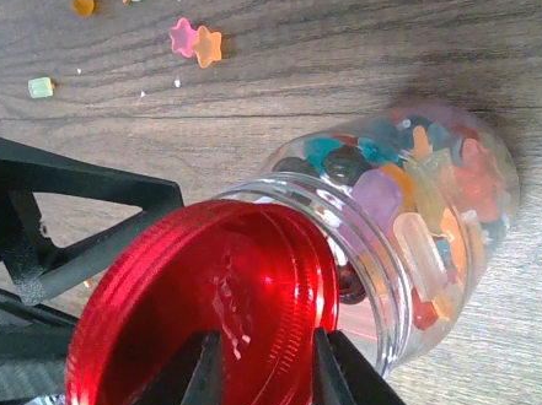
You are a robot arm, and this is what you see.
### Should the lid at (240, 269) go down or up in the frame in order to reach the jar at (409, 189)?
Up.

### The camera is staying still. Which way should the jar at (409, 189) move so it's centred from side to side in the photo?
Left.

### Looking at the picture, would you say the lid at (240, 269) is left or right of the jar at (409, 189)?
Left.

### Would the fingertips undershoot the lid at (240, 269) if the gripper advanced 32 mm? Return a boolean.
False

